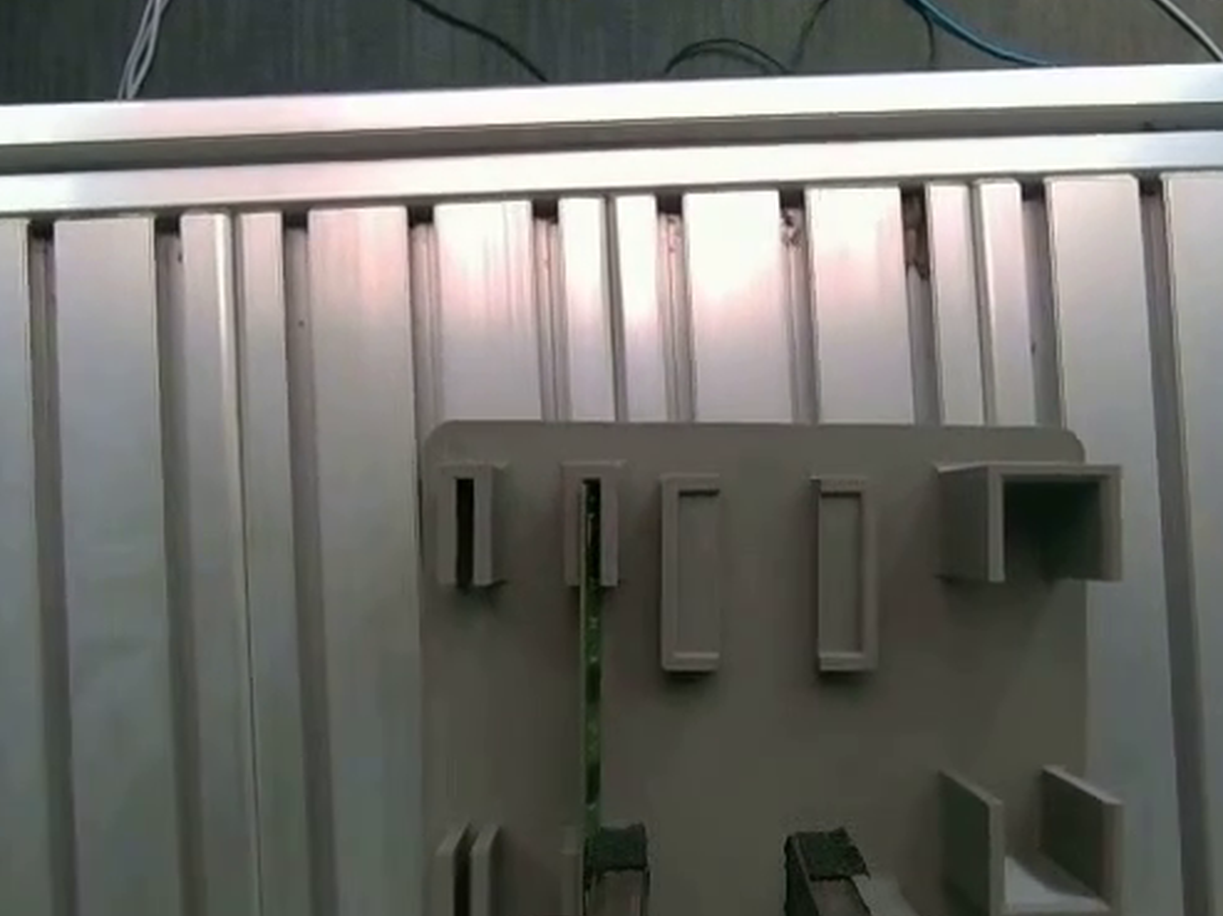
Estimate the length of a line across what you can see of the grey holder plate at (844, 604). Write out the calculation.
Actual size: about 20.4 cm
Edges: (425, 747), (1082, 747)
Size in pixels = 1082 - 425 = 657 px
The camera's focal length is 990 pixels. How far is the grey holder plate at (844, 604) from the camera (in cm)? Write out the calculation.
Distance from the camera = focal length * actual size / size in pixels = 990 * 20.4 / 657 = 30.7 cm
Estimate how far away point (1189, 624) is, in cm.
31.6
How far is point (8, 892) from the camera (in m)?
0.299
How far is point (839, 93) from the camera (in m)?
0.317
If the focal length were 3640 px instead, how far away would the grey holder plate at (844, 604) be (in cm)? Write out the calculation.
Distance from the camera = focal length * actual size / size in pixels = 3640 * 20.4 / 657 = 113.0 cm
